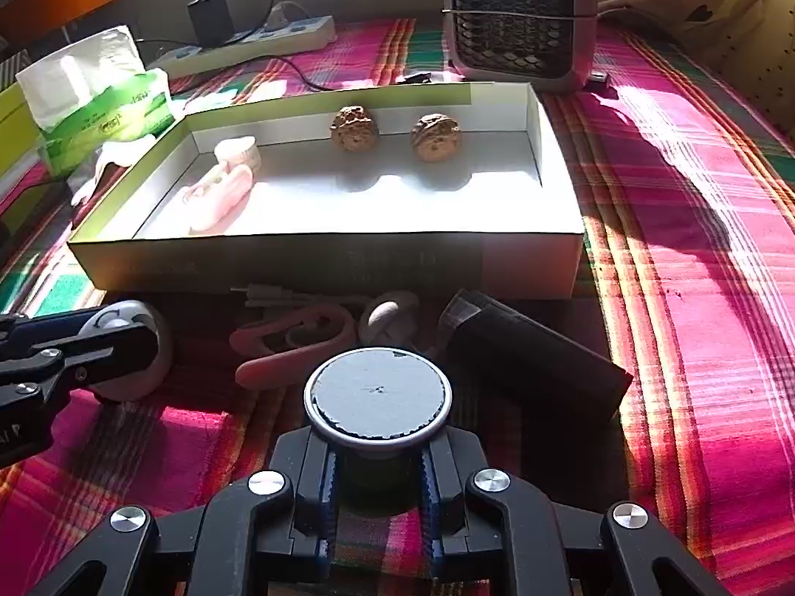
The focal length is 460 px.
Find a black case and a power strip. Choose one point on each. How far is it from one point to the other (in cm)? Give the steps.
Black case: at (531, 357), depth ≈ 13.3 cm
Power strip: at (250, 43), depth ≈ 47.9 cm
Offset across the image ≈ 36.3 cm
Depth offset = 47.9 - 13.3 = 34.6 cm
Distance = √(offset across the image² + depth offset²) = √(36.3² + 34.6²) = 50.1 cm
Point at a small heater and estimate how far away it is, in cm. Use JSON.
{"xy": [520, 7], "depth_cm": 27.0}
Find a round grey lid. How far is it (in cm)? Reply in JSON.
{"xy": [377, 394], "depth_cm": 10.1}
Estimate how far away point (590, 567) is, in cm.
6.3
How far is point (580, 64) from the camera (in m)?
0.279
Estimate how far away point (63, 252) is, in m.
0.268
